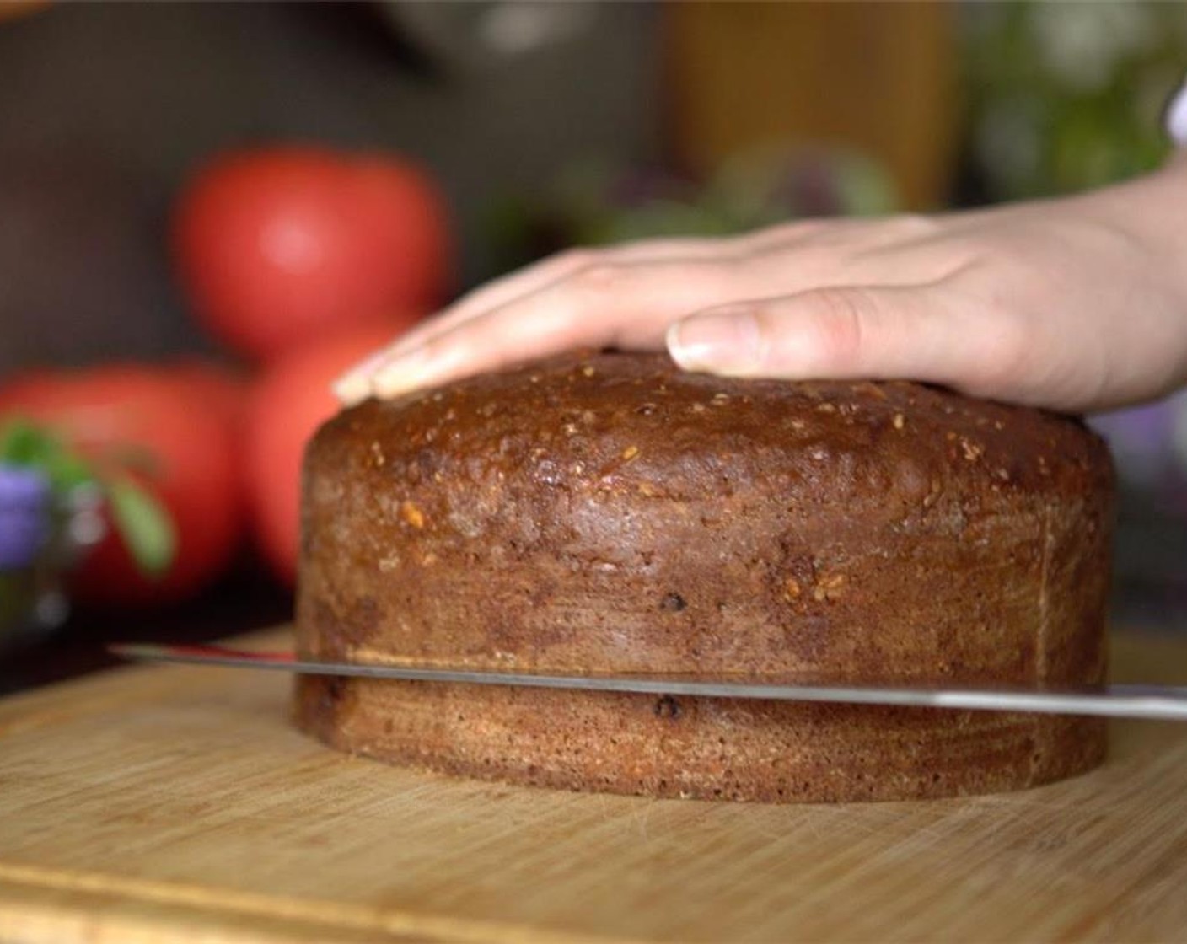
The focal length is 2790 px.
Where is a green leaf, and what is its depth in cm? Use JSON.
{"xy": [142, 526], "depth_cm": 68.8}
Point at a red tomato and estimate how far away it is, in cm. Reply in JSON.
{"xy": [308, 244], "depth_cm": 84.4}
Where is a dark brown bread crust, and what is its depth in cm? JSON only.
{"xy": [706, 581], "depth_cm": 53.3}
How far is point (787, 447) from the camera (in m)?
0.533
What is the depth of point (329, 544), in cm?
57.6
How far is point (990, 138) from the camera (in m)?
1.263
